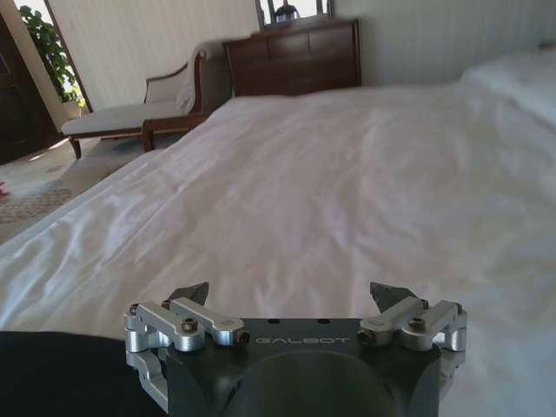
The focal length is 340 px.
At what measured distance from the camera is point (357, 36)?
2.662m

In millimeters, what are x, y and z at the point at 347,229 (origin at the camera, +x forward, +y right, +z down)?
(552, 118, 30)

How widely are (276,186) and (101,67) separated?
4.068m

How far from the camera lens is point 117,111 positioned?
356.6 cm

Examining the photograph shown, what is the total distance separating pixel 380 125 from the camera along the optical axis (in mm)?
928

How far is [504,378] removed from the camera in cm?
29.2

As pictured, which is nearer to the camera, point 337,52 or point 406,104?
point 406,104

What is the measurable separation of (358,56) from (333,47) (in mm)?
218

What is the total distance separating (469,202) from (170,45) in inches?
147.18

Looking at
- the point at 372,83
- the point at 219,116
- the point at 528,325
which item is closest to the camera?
the point at 528,325

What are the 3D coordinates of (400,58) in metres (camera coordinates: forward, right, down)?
(3.075, 1.154, -1.393)

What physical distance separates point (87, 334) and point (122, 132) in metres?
3.290

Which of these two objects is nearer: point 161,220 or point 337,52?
point 161,220

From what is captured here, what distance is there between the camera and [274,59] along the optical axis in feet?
9.496

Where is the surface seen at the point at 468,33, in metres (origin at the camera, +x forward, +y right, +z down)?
(2.850, 1.646, -1.509)

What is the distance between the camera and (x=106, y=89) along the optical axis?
13.152ft

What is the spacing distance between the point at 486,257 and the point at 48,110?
5.426 meters

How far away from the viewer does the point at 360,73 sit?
2.788m

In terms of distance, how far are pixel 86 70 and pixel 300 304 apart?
4.533 meters

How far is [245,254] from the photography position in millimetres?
536

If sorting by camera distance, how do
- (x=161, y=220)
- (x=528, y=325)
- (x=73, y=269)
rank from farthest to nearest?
1. (x=161, y=220)
2. (x=73, y=269)
3. (x=528, y=325)

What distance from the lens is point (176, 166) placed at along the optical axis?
944 mm

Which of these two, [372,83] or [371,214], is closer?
[371,214]
